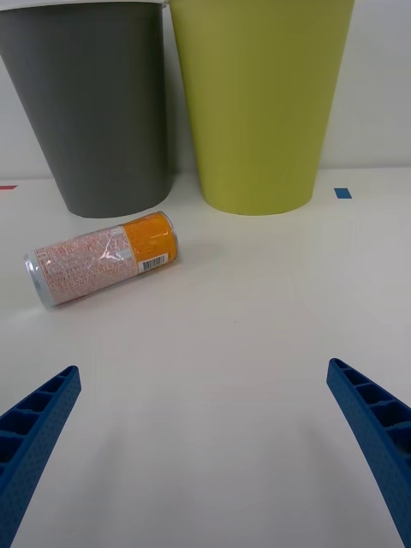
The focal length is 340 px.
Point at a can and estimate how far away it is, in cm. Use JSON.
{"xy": [83, 265], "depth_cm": 29.0}
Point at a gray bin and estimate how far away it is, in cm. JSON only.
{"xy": [96, 96], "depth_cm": 36.2}
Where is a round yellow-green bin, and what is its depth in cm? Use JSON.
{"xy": [259, 96], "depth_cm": 34.3}
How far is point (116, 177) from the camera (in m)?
0.426
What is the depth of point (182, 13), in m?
0.326
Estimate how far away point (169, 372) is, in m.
0.240
